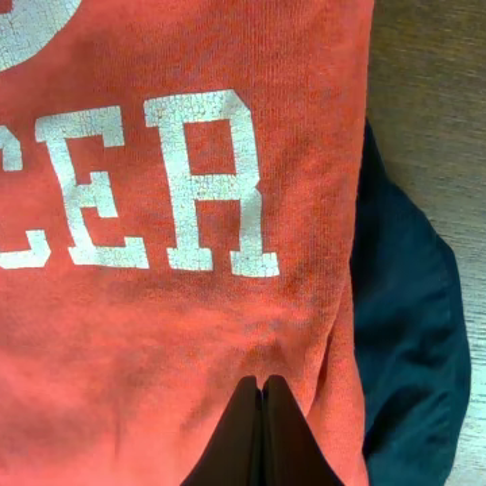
(1) What's the move from fingertips to the red T-shirt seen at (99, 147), per gripper axis in cm?
Solution: left by 5.0, up by 4.0, forward by 6.1
(2) Give the horizontal offset in the image from the fingertips to the navy garment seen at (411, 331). Use cm.
Solution: right by 5.6
(3) How far in front of the tool tip does the navy garment sit along the tool axis, ignoring sideways offset in cm? Digits only.
Solution: 6.7
